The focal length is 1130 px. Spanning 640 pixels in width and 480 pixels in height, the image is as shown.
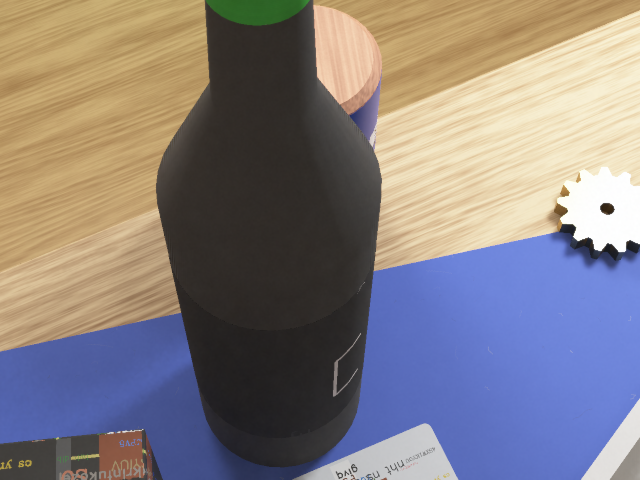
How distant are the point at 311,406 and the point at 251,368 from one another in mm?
50

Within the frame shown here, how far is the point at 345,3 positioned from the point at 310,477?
112.9cm

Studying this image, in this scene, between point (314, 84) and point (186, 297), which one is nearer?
point (314, 84)

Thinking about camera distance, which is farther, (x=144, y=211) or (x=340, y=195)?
(x=144, y=211)

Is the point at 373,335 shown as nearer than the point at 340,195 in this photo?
No

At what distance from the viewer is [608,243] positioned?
573mm

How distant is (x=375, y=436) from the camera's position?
0.530m

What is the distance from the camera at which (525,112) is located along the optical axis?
0.624 meters

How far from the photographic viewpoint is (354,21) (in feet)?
1.633

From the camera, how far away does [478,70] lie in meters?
1.505

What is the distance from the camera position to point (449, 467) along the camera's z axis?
52.2cm

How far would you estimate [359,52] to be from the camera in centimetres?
48.9

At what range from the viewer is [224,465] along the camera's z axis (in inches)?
20.58

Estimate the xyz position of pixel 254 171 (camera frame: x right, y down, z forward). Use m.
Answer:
(-0.019, -0.020, 0.335)

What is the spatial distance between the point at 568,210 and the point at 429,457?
0.495 ft

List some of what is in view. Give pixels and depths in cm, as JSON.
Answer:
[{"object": "gear", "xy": [590, 218], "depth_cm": 57.9}]

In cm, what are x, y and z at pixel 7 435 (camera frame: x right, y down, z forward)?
(-14.7, 9.2, 52.9)

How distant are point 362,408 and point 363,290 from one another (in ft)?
0.469
